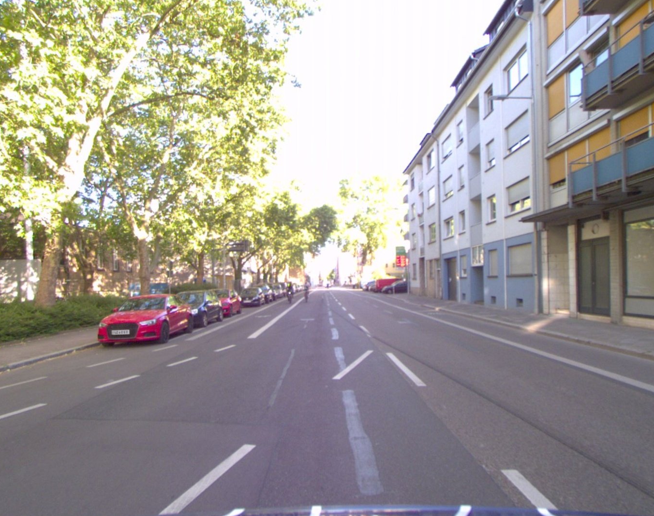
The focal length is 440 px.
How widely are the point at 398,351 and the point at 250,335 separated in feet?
18.9

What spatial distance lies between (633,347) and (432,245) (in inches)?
1011

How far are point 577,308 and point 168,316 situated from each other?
13470mm

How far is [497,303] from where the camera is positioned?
72.5 ft

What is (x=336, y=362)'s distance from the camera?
30.2 feet

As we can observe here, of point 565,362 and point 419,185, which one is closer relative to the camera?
point 565,362

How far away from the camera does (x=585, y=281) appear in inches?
586

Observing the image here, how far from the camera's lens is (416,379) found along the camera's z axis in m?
7.33

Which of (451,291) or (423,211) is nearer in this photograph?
(451,291)

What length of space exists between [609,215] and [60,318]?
17.8 metres

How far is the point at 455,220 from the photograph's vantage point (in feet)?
96.1

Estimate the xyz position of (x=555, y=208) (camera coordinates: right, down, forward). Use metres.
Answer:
(8.61, -1.80, 16.97)

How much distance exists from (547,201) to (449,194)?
15.2 meters

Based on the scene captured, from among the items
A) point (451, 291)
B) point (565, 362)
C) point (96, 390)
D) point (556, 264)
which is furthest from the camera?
point (451, 291)

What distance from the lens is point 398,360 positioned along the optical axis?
9.15m

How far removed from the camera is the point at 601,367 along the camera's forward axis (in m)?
8.44

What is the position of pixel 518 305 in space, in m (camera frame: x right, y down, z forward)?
(8.61, 2.17, 19.91)

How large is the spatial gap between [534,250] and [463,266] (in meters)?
9.91

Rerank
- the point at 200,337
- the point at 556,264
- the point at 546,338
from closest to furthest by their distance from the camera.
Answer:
the point at 546,338 → the point at 200,337 → the point at 556,264

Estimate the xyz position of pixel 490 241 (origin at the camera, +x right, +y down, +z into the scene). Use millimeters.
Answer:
(8485, -789, 23194)

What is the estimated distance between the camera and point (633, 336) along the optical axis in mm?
11322

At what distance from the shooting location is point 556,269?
56.0 ft

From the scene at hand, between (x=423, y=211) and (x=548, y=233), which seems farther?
(x=423, y=211)
